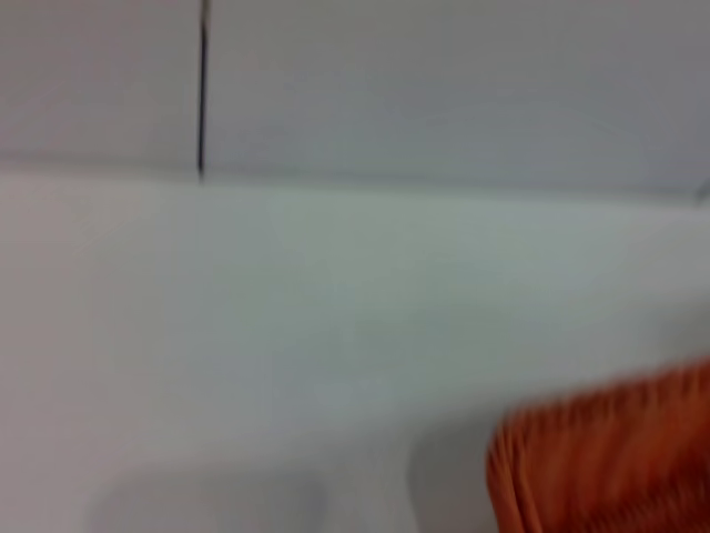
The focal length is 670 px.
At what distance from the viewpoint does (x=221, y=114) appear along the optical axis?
46.6cm

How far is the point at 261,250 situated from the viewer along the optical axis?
46.3 centimetres

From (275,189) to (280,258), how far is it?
0.07 m

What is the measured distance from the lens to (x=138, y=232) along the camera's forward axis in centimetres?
45.5

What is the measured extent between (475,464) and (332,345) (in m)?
0.11

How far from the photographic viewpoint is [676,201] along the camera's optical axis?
0.59 metres

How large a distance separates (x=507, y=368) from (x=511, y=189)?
18.2cm

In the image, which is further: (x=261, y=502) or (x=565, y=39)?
(x=565, y=39)

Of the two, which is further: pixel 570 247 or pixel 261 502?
pixel 570 247

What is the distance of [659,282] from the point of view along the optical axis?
51.9 centimetres

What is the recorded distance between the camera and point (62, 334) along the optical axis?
0.40 m

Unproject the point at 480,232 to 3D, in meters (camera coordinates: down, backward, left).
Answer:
(-0.028, -0.514, -0.101)

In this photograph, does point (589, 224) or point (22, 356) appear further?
point (589, 224)

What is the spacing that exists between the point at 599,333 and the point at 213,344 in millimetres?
262

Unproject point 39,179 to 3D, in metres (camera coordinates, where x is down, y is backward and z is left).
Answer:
(-0.062, -0.470, 0.212)

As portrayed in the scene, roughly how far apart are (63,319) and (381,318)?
0.634ft

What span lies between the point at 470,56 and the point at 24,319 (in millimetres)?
328

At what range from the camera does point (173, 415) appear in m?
0.37

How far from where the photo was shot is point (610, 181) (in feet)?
1.90

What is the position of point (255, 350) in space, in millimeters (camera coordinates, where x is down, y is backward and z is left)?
(49, -409, 56)

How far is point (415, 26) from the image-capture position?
0.44 meters
